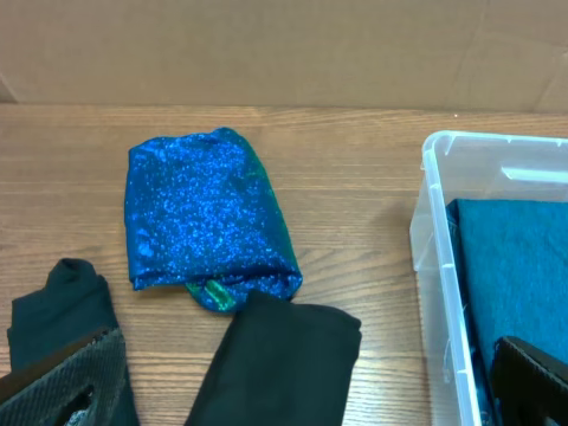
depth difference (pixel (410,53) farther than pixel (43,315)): 146 millimeters
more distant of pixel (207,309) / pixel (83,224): pixel (83,224)
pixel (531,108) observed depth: 589 millimeters
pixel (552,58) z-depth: 521 millimeters
